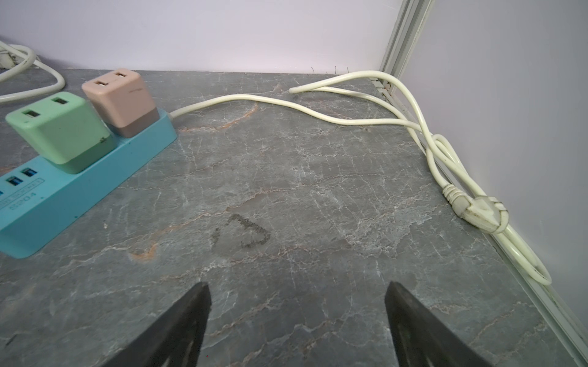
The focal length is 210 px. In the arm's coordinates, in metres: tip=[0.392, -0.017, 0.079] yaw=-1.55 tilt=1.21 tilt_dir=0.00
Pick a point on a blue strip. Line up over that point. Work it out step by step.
Blue strip: at (80, 190)
Going straight down, the gripper lands at: (289, 323)
Offset right in the image: about -0.175 m
Offset up in the image: about 0.082 m
Image right, in the arm's axes = (cos(yaw), sin(yaw)) = (cos(-1.55), sin(-1.55)) = (0.021, -1.000)
Image up, in the arm's axes = (-sin(yaw), cos(yaw)) = (1.000, 0.021)
Move = offset right * image right + offset up * image up = -0.175 * (0.021, -1.000) + 0.082 * (1.000, 0.021) = (0.078, 0.177) m
Goal = tip + move = (0.392, -0.017) + (0.078, 0.177) = (0.470, 0.160) m
Length of the move = sqrt(0.078^2 + 0.177^2) = 0.193 m
Lined up before moving (within 0.02 m)? 0.193 >= 0.02, so no
